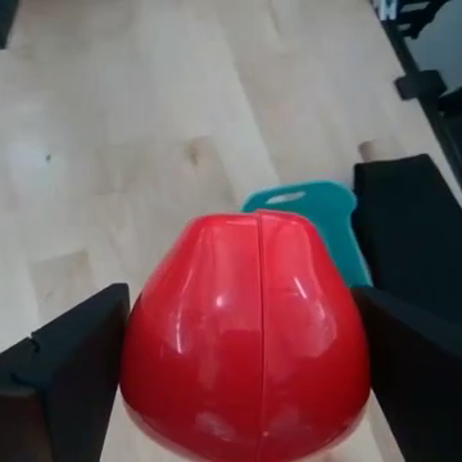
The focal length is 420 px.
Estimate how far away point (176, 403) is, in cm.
8.1
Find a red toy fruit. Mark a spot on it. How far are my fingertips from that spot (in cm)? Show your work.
Where the fingertips would meet: at (247, 307), depth ≈ 11.0 cm
Red toy fruit: at (247, 384), depth ≈ 7.8 cm
Forward = object depth − fingertip depth = 7.8 − 11.0 = -3.2 cm
Right of the fingertips ≈ -0.3 cm
Down from the fingertips ≈ 0.9 cm
Total distance = √(forward² + right² + down²) = √((-3.2)² + (-0.3)² + 0.9²) = 3.3 cm
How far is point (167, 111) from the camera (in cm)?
39.6
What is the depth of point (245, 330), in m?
0.08
